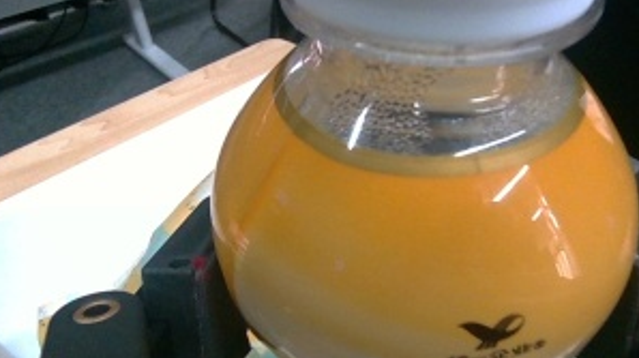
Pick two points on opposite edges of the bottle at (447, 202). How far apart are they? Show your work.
Physical span ≈ 6.4 cm
Edge pixels: (213, 202), (635, 202)
Span in the image = 635 - 213 = 422 px
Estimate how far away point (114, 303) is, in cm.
7.0
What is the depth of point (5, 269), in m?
0.305
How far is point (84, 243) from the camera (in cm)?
32.1
